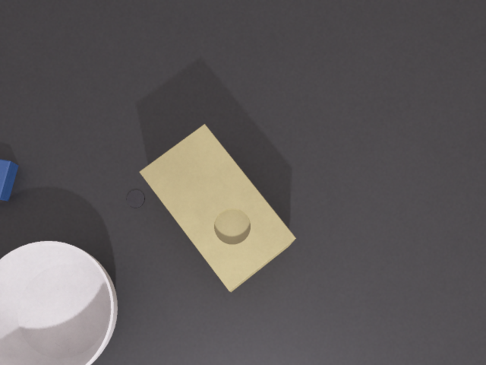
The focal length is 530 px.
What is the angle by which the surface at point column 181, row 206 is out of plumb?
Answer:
Approx. 90 deg
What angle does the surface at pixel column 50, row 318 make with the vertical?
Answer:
Approx. 90 deg
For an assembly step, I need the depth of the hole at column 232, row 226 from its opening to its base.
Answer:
Approx. 0.8 cm
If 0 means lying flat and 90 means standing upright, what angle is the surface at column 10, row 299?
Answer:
Approx. 65 deg
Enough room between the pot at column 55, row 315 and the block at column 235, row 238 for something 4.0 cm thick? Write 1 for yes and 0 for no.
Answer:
1
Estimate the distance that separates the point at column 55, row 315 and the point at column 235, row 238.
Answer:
Approx. 21.2 cm
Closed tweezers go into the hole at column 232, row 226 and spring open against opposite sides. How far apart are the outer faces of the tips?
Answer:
Approx. 3.4 cm
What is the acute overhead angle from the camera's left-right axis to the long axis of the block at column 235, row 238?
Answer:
Approx. 52 deg
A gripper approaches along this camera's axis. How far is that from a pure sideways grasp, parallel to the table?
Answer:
Approx. 77 deg
